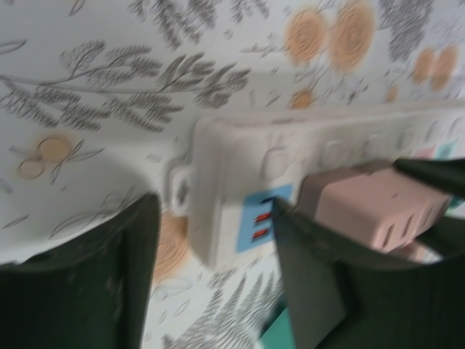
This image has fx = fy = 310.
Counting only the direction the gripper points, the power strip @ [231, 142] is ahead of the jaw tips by eight millimetres.
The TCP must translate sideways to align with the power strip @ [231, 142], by seven millimetres right.
